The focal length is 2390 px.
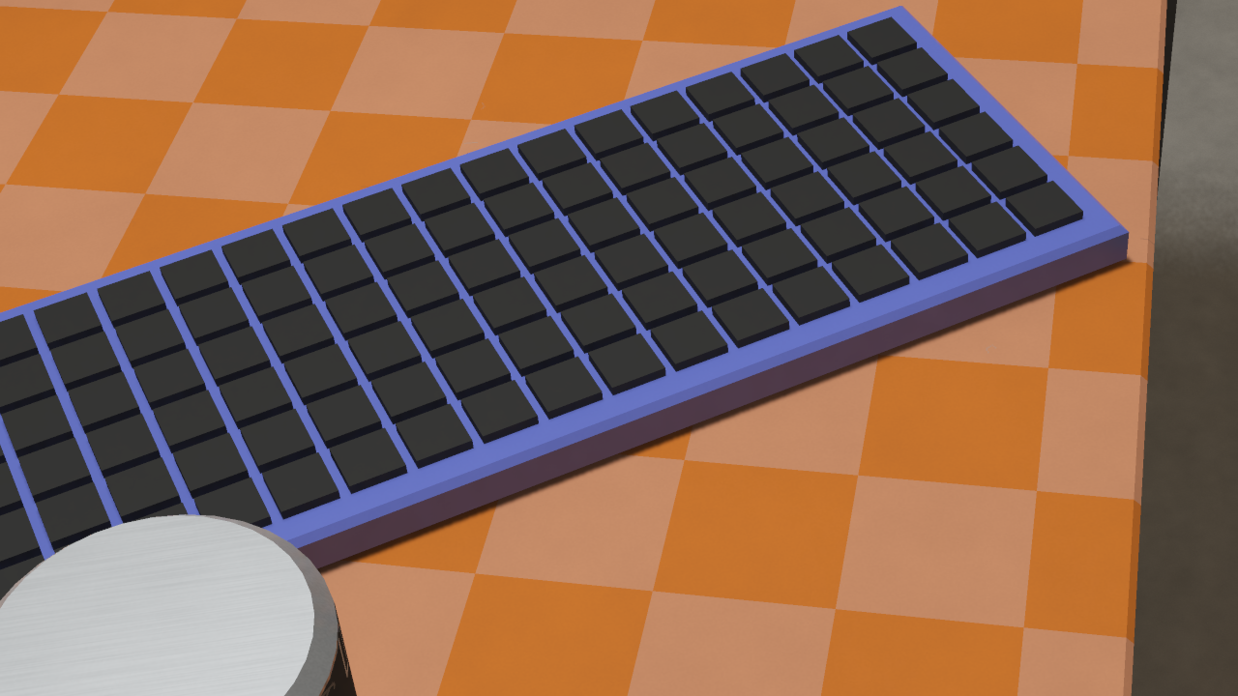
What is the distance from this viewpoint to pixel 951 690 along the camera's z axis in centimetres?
58.4

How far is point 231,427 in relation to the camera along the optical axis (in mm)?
650

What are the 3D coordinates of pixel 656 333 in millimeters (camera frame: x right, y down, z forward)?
(10, -4, 660)

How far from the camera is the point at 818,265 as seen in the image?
68.0 cm

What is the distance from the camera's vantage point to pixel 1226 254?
170.0 centimetres

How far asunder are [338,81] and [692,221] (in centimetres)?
15.5

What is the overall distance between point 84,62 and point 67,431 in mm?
198

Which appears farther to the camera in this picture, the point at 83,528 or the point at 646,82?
the point at 646,82

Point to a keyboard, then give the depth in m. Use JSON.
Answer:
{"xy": [537, 302], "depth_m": 0.674}

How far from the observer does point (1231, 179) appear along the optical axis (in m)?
1.76

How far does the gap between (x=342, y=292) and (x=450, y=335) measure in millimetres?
40

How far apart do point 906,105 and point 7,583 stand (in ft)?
1.00

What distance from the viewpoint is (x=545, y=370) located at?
2.142 ft

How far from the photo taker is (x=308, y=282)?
692 mm

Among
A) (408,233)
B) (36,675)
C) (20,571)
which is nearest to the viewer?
(36,675)

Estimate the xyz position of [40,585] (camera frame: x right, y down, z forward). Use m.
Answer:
(-0.117, 0.048, 0.482)

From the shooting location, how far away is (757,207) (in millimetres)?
697
